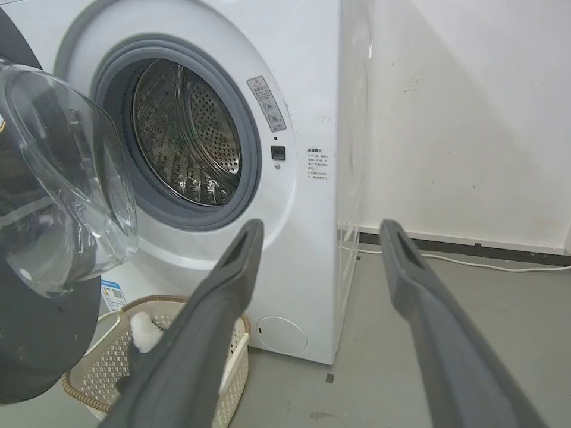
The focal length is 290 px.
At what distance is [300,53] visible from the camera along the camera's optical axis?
0.37 meters

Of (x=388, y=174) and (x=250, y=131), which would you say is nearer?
(x=250, y=131)

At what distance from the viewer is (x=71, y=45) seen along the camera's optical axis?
506 millimetres

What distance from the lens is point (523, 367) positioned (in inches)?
22.98

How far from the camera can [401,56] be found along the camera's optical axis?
766mm

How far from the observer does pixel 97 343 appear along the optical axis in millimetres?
586

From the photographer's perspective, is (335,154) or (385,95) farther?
(385,95)

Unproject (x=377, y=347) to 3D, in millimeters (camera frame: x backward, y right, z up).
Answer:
(-677, 219, -319)

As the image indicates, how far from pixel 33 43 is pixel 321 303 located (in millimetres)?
682

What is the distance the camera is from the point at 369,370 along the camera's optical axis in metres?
0.63

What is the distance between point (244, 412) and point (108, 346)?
1.000 ft

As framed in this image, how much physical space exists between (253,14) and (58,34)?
1.168 ft

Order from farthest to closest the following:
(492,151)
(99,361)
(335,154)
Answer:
(492,151)
(99,361)
(335,154)

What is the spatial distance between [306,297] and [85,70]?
0.56 m

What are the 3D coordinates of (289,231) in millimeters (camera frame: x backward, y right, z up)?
(-494, 7, -29)

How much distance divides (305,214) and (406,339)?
1.508 ft

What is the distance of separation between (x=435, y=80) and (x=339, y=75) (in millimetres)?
559

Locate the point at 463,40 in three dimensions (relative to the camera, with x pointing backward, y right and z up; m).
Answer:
(-0.700, 0.461, 0.453)

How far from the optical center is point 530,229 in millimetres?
833

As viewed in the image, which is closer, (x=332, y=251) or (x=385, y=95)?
(x=332, y=251)

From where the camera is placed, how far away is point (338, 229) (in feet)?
1.59

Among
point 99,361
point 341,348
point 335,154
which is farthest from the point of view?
point 341,348

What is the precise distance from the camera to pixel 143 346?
0.59 meters
